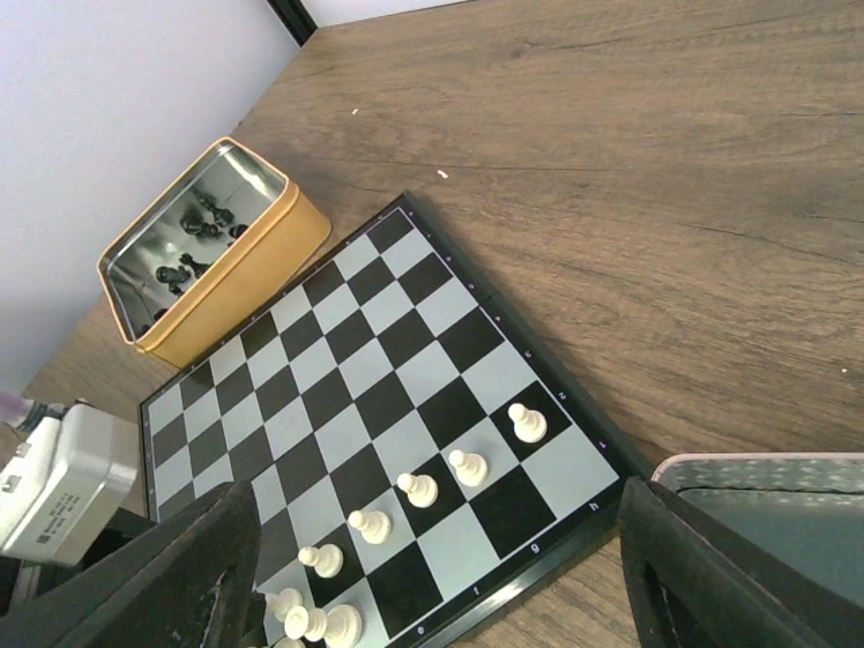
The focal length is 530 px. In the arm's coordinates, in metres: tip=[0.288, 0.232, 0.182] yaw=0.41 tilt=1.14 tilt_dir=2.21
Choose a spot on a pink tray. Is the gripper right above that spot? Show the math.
Pink tray: at (756, 463)
Going straight down, the gripper lands at: (616, 627)
Offset right in the image ≈ 0.065 m
Offset up in the image ≈ 0.042 m
Image right, in the arm's axes = (cos(yaw), sin(yaw)) = (cos(0.41), sin(0.41)) = (0.917, 0.399)
Image up, in the arm's axes = (-sin(yaw), cos(yaw)) = (-0.399, 0.917)
Move = offset right * image right + offset up * image up = 0.065 * (0.917, 0.399) + 0.042 * (-0.399, 0.917) = (0.043, 0.064) m
New position = tip + move = (0.288, 0.232) + (0.043, 0.064) = (0.331, 0.296) m
Length of the move = sqrt(0.043^2 + 0.064^2) = 0.077 m
Lined up (within 0.02 m)? 0.077 >= 0.02, so no
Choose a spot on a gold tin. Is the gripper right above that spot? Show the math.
Gold tin: at (223, 308)
Going straight down, the gripper lands at: (616, 627)
Offset right in the image ≈ -0.255 m
Offset up in the image ≈ 0.231 m
Image right, in the arm's axes = (cos(yaw), sin(yaw)) = (cos(0.41), sin(0.41)) = (0.917, 0.399)
Image up, in the arm's axes = (-sin(yaw), cos(yaw)) = (-0.399, 0.917)
Move = offset right * image right + offset up * image up = -0.255 * (0.917, 0.399) + 0.231 * (-0.399, 0.917) = (-0.326, 0.110) m
New position = tip + move = (0.288, 0.232) + (-0.326, 0.110) = (-0.038, 0.342) m
Length of the move = sqrt((-0.326)^2 + 0.110^2) = 0.344 m
Lined up (within 0.02 m)? 0.344 >= 0.02, so no
